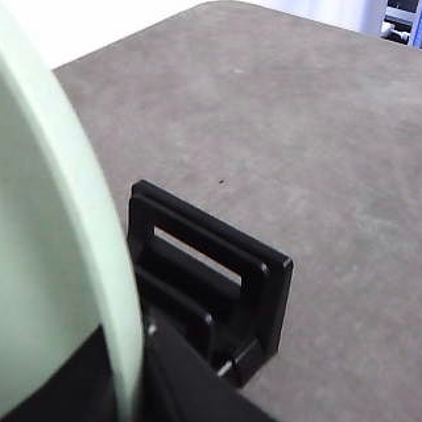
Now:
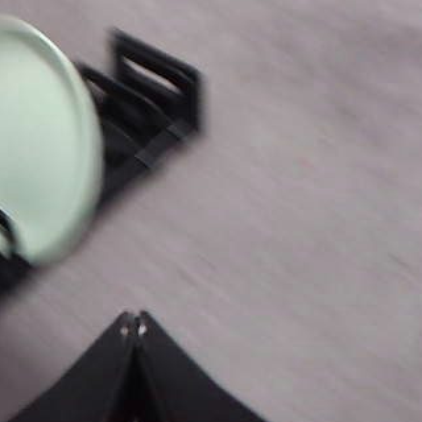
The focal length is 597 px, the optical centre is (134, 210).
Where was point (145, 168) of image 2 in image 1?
out of view
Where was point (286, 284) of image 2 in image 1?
out of view
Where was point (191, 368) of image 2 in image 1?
on the gripper
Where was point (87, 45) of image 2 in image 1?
hidden
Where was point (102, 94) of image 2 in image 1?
hidden
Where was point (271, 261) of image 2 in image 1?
out of view
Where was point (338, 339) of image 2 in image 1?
out of view
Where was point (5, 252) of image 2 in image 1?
out of view
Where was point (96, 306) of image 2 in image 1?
out of view
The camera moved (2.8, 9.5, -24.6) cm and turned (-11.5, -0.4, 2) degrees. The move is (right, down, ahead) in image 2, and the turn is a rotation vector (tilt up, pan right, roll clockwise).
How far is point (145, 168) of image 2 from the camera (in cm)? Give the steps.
In image 1: out of view, so can't triangulate
Estimated depth: about 59.8 cm
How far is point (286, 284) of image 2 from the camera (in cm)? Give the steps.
In image 1: out of view, so can't triangulate
Estimated depth: about 51.5 cm
